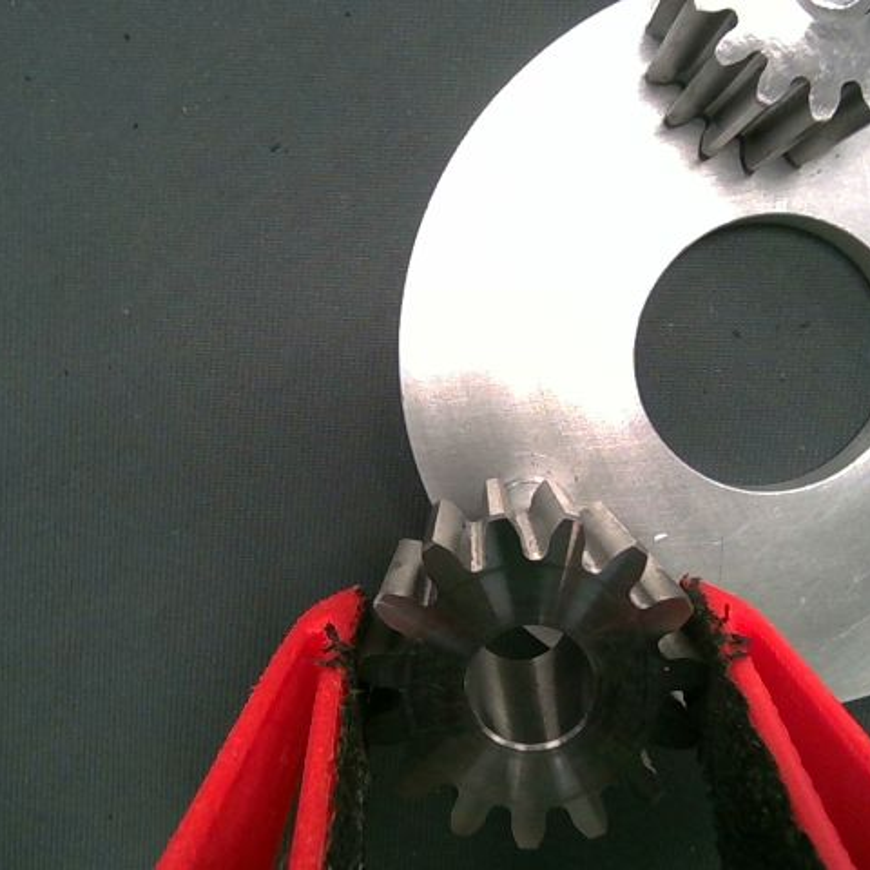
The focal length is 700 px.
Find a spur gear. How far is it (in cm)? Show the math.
Location: (535, 660)
Opposite edges: (401, 545), (649, 793)
Size in the image = √((649 − 401)² + (793 − 545)²) = 351 px
True size ≈ 4.4 cm
Depth = focal length × true size ÷ size in the image = 700 × 4.4 ÷ 351 = 8.8 cm
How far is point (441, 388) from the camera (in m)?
0.13
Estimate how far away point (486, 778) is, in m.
0.08
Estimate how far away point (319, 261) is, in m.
0.13
